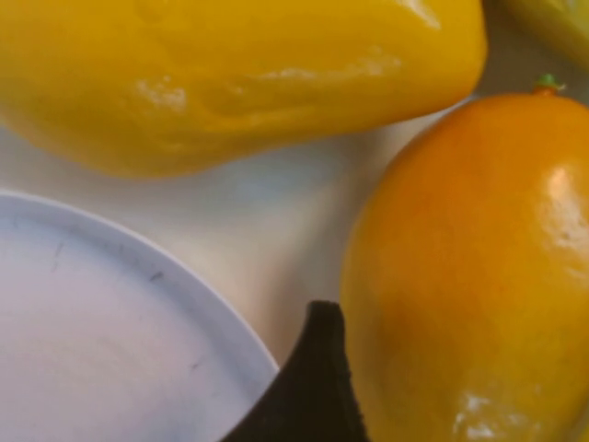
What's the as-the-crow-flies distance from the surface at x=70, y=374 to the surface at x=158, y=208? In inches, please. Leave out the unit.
2.3

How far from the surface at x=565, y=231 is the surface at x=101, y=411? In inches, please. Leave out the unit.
5.6

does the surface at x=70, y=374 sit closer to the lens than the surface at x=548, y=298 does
Nope.

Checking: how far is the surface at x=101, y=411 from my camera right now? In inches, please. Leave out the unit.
6.9

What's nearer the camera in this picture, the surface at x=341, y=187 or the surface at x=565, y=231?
surface at x=565, y=231

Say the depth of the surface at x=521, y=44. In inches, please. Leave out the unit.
6.2

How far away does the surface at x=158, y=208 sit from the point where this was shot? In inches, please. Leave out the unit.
6.6

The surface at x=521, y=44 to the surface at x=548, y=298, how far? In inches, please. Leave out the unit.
3.2

